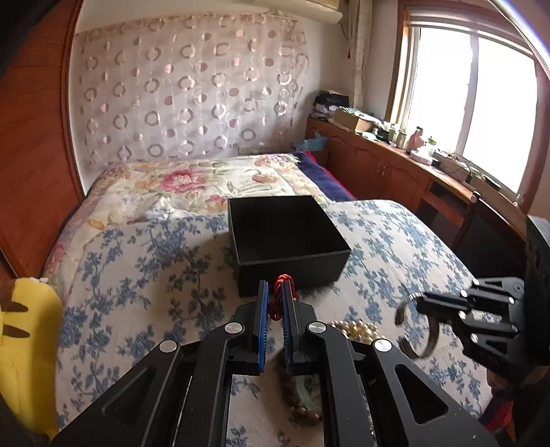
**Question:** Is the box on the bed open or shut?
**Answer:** Open

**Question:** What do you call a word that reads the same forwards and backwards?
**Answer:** A palindrome

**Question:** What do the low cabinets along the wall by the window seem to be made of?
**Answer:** Wood

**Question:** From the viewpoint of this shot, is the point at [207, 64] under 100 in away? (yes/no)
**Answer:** yes

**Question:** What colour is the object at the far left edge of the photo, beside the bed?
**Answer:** Yellow

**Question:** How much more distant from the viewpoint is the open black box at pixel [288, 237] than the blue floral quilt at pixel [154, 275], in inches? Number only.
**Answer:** 3.2

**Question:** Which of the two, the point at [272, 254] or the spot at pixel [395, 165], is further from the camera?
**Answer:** spot at pixel [395, 165]

